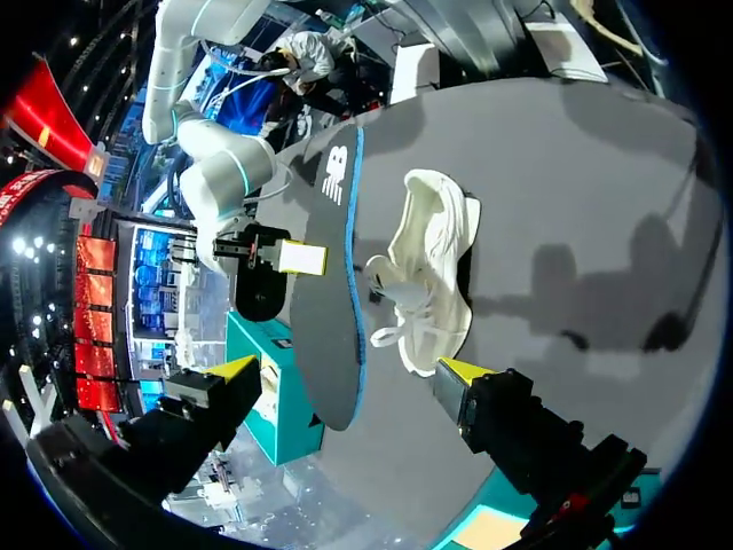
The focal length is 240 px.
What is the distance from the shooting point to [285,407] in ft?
1.41

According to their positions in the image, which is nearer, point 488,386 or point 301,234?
point 488,386

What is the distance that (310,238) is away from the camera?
8.03 inches

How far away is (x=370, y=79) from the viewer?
146.9 cm

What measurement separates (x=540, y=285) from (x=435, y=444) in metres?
0.31

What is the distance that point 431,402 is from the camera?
35.0cm

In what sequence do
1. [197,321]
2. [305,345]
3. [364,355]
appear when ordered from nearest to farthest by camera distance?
[364,355] < [305,345] < [197,321]

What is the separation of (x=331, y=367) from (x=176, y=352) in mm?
6772

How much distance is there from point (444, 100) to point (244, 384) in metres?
0.54

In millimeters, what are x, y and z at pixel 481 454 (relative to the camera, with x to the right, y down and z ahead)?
(196, 286, 268)

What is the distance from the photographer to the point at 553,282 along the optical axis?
246mm

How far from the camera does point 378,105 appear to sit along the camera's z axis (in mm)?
1470

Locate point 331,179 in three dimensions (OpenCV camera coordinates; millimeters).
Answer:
(-22, -79, 190)

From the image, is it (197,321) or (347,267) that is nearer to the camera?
(347,267)

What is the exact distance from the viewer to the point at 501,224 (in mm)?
307

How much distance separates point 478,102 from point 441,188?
246 mm

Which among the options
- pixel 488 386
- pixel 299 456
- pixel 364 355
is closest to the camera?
pixel 488 386

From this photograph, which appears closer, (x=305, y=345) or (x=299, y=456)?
(x=305, y=345)

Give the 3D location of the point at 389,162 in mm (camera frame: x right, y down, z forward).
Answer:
(66, -233, 464)

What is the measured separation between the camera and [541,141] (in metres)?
0.25

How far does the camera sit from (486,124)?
319 mm

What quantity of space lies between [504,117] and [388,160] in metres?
0.26

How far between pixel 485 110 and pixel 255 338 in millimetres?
674
